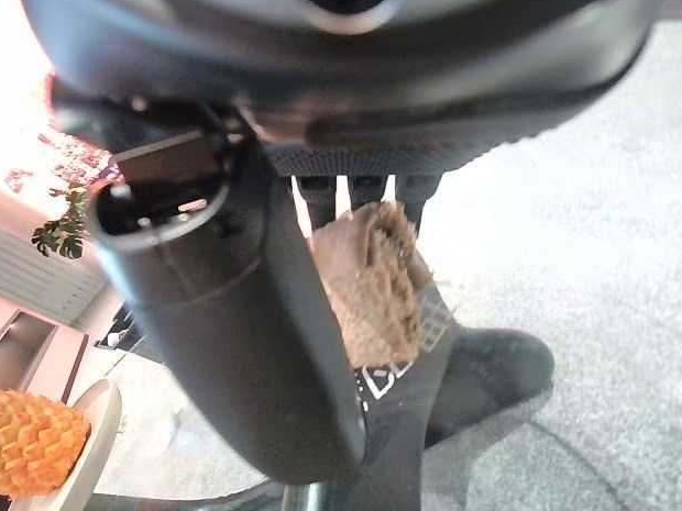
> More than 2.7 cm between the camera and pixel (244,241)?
yes
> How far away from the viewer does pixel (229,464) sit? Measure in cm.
It's about 74.9 cm away.
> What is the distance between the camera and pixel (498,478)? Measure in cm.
Estimated at 39.6 cm.
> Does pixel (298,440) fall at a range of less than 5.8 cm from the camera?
no
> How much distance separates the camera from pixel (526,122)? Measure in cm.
5.5 cm.
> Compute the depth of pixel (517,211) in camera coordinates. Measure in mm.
622 mm or so.
